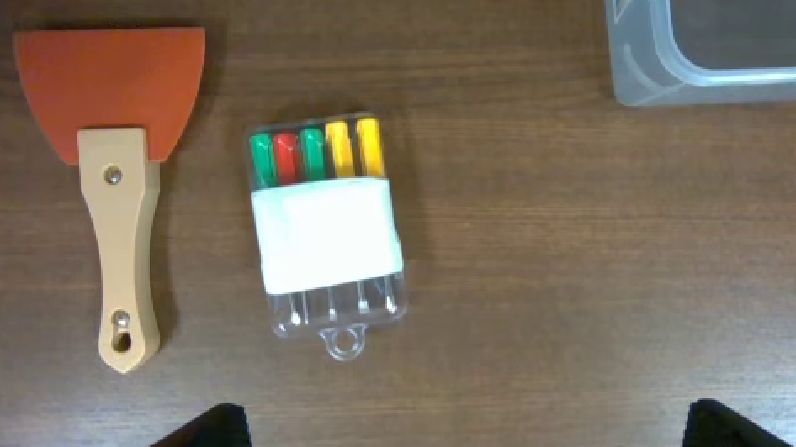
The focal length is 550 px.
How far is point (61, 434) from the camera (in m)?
0.30
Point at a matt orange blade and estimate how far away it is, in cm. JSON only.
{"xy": [108, 78], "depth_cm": 28.4}
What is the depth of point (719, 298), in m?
0.31
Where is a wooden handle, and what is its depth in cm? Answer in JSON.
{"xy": [120, 175], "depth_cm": 28.6}
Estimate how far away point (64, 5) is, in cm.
29.6
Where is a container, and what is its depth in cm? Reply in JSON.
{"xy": [318, 175], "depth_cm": 28.9}
